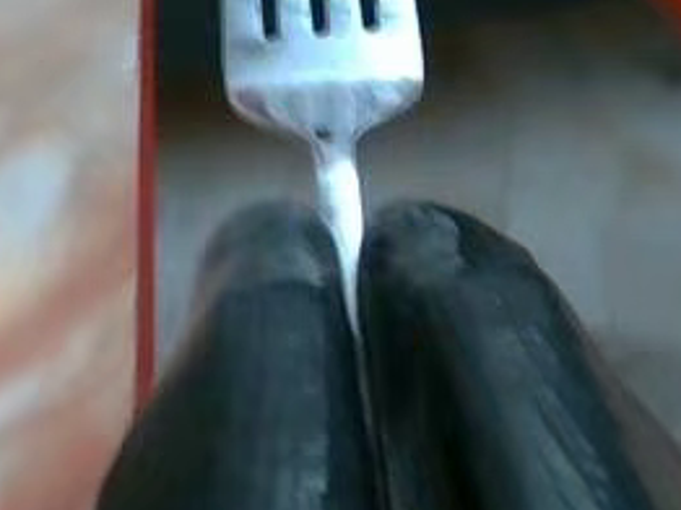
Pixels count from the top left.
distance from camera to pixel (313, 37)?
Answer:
120mm
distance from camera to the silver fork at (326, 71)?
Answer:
116mm
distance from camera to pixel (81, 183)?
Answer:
286mm
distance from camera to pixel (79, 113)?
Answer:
323mm
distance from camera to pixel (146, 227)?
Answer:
265mm
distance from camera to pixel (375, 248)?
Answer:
90mm
